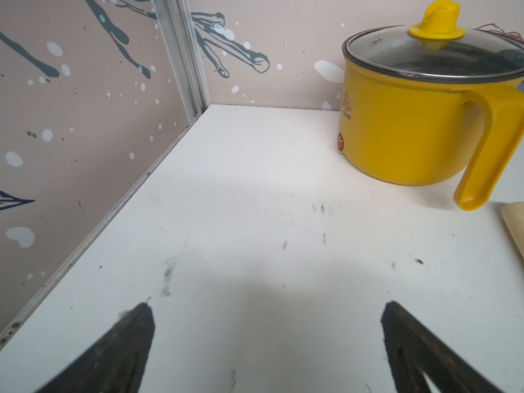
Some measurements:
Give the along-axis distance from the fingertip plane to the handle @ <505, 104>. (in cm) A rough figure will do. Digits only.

11

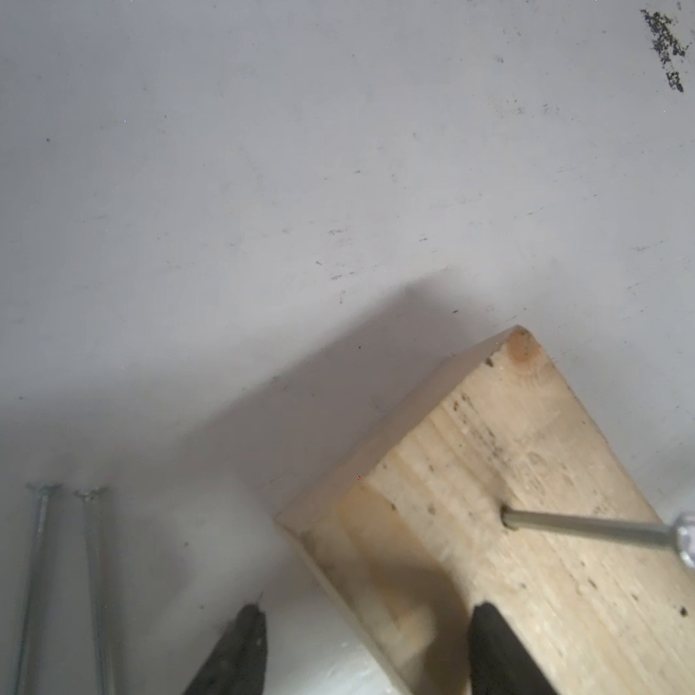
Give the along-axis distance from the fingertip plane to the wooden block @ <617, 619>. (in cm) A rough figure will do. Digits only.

1

